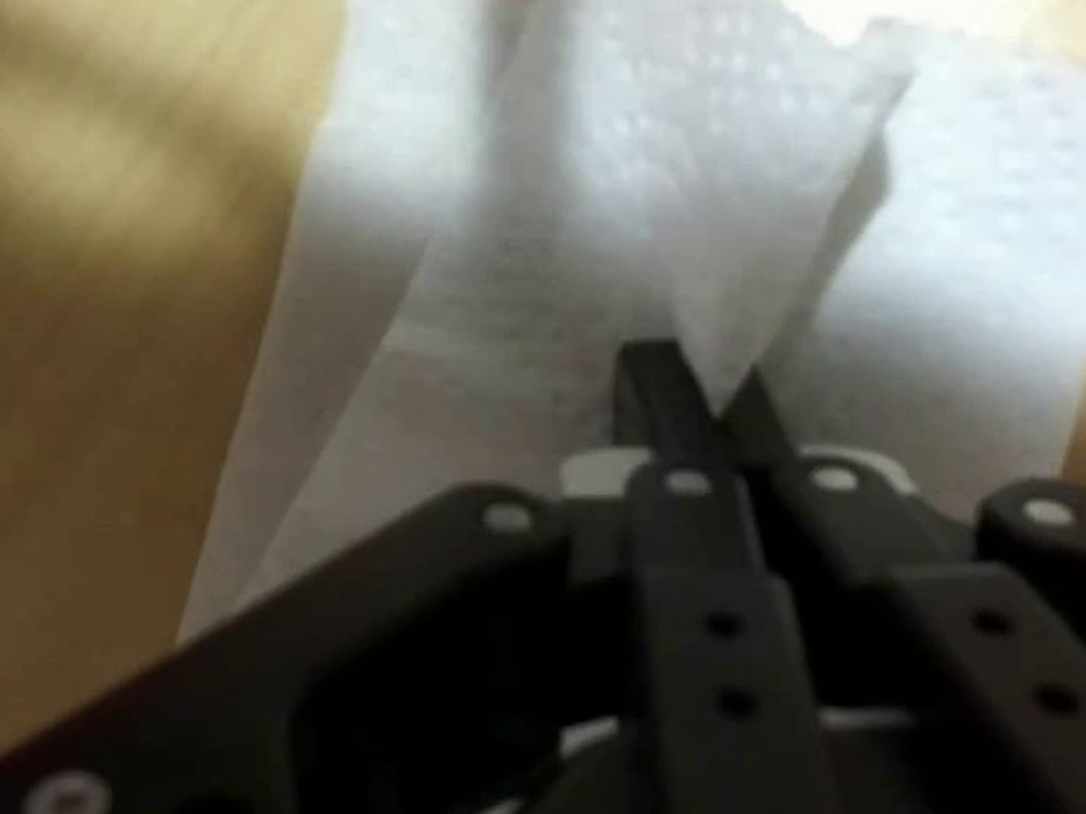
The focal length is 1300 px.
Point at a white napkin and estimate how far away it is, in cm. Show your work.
Location: (605, 172)
Edges: (289, 235), (1066, 443)
Size in pixels = √((1066 - 289)² + (443 - 235)²) = 804 px
True size ≈ 10.9 cm
Depth = focal length × true size / size in pixels = 1300 × 10.9 / 804 = 17.6 cm
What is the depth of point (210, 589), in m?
0.198
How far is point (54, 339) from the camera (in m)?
0.207
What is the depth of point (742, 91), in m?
0.162
